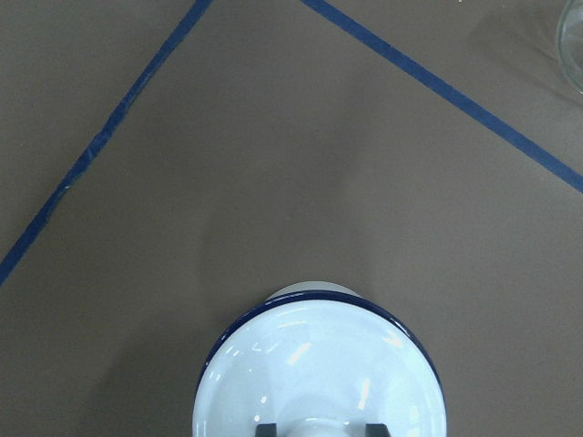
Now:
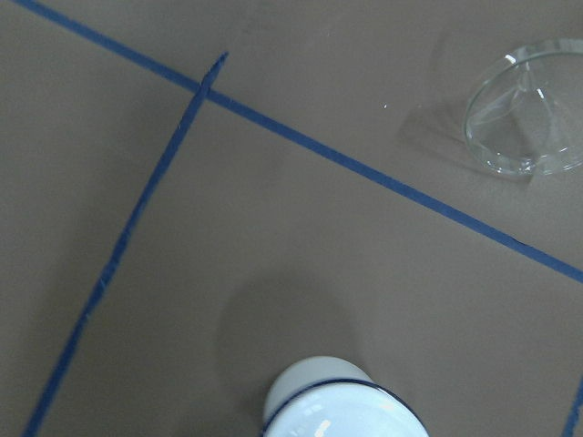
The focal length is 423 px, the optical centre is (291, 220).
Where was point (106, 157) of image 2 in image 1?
[119, 13]
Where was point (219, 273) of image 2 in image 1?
[223, 166]
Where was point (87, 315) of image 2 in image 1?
[68, 186]
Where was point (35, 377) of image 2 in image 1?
out of view
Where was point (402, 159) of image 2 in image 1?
[469, 67]
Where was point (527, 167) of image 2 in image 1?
out of view
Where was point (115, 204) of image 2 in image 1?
[119, 67]
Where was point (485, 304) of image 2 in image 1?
[542, 262]
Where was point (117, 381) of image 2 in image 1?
[87, 266]
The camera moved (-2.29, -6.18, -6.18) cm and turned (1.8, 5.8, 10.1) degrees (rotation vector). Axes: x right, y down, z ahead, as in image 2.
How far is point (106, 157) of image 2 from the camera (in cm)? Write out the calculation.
In image 1: (119, 13)
Lens distortion: small
Corrected for the turn = (119, 13) rotated by (-1.8, -5.8, -10.1) degrees = (35, 57)
Shift in y = 57 − 157 = -100 px
Pixels from centre = 57 − 220 = -163 px
Depth = (focal length × move down − pixels from centre × move ahead) ÷ shift = (423 × (-6.18) − (-163) × (-6.18)) ÷ (-100) = (-2614.14 − 1007.34) ÷ (-100) = -3621.48 ÷ (-100) = 36.2 cm
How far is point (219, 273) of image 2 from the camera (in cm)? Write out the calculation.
In image 1: (223, 166)
Lens distortion: small
Corrected for the turn = (223, 166) rotated by (-1.8, -5.8, -10.1) degrees = (171, 195)
Shift in y = 195 − 273 = -78 px
Pixels from centre = 195 − 220 = -25 px
Depth = (focal length × move down − pixels from centre × move ahead) ÷ shift = (423 × (-6.18) − (-25) × (-6.18)) ÷ (-78) = (-2614.14 − 154.5) ÷ (-78) = -2768.64 ÷ (-78) = 35.5 cm
